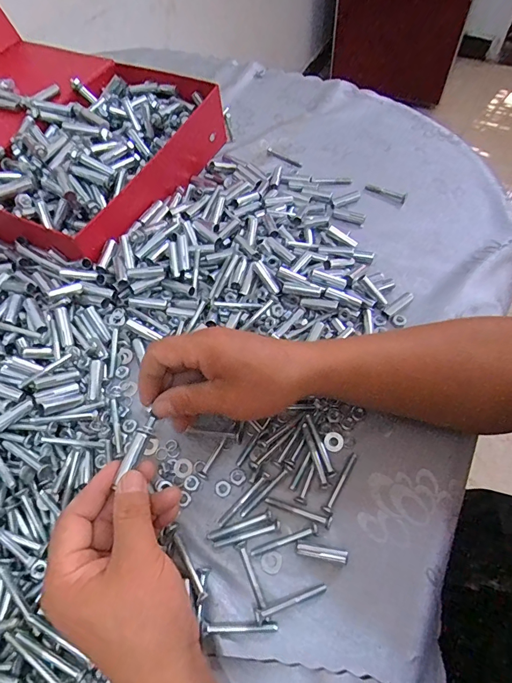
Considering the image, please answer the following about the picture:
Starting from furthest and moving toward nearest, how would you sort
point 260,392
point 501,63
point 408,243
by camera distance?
1. point 501,63
2. point 408,243
3. point 260,392

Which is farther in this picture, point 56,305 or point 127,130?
point 127,130

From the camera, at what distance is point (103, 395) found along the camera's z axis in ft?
1.279

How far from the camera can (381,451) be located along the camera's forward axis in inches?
14.03

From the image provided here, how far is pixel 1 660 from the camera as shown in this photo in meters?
0.281

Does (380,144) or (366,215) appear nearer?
(366,215)

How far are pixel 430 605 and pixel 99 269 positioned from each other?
0.423 m

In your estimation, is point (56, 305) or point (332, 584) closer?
point (332, 584)

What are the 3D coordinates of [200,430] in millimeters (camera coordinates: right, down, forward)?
(-51, 81, 365)

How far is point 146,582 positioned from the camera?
0.762 ft

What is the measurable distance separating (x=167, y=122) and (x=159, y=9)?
2.404 ft

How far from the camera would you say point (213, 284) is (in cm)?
43.3

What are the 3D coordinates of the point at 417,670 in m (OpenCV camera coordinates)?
(0.113, 0.231, 0.281)

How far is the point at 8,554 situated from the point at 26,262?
0.296 metres

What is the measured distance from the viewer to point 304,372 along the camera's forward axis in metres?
0.299

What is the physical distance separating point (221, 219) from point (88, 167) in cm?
16.1

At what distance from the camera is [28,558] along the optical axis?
1.009 feet

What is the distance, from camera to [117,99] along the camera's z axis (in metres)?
0.543

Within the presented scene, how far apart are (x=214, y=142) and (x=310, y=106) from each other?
0.182 meters

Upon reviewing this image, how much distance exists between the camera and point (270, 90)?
656mm

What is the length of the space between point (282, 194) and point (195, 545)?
413mm

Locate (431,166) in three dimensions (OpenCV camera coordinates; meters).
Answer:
(0.239, -0.237, 0.544)

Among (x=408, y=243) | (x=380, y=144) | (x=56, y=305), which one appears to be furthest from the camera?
(x=380, y=144)
